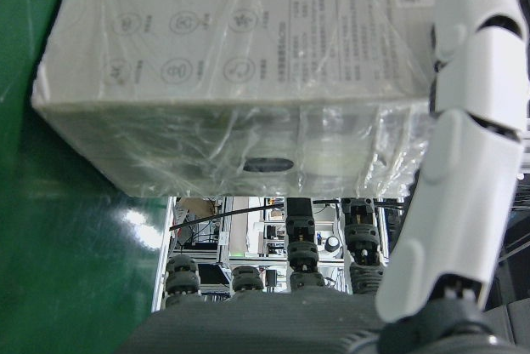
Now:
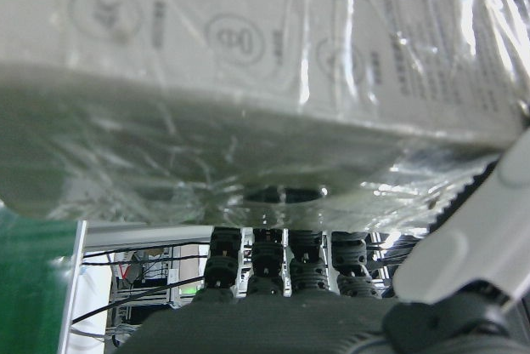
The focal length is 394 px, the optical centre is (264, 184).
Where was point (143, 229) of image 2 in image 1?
hidden
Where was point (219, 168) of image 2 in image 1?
moved
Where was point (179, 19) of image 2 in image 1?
moved
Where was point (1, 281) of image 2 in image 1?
hidden
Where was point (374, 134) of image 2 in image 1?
moved
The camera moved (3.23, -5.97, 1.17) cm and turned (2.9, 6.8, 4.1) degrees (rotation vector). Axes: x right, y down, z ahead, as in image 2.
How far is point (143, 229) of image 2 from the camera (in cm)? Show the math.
Same point in image 1: hidden, so can't triangulate
Depth ≈ 44.8 cm
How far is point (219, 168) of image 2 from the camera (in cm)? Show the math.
Same point in image 1: it moved, so can't triangulate
Depth ≈ 10.6 cm
